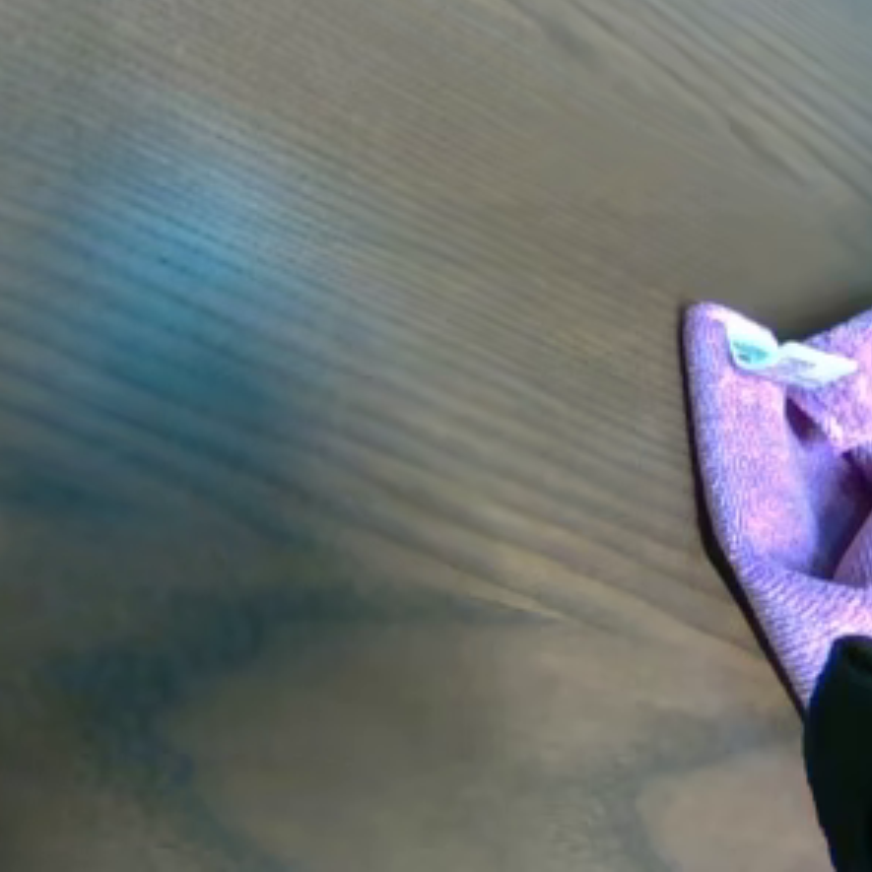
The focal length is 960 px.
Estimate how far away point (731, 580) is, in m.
0.254
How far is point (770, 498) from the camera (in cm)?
26.3
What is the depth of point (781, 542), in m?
0.258
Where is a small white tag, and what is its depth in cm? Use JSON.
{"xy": [787, 365], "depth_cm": 27.6}
